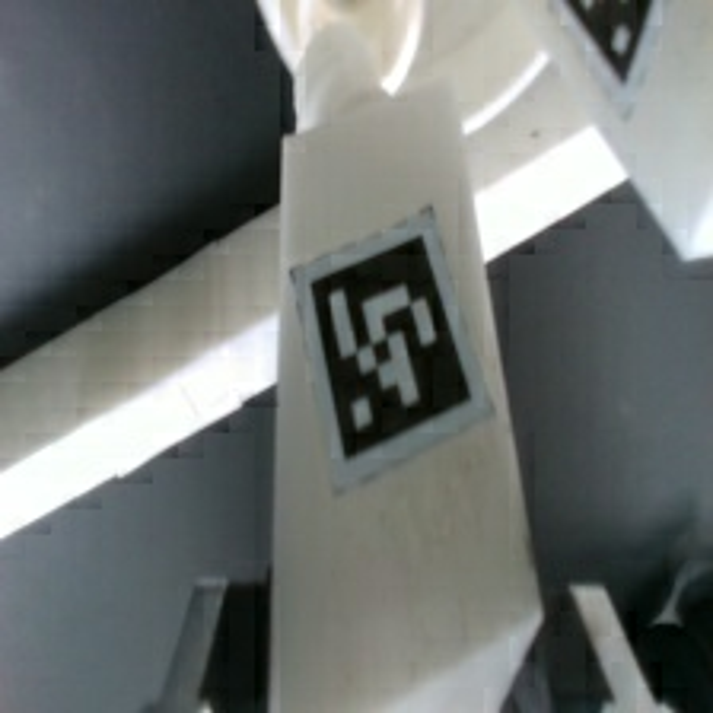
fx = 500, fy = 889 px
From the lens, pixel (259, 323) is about 170 mm away.
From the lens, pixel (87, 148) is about 164 mm away.
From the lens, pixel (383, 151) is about 90 mm away.
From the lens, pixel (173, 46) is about 154 mm away.
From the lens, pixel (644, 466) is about 346 mm away.
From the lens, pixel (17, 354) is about 195 mm away.
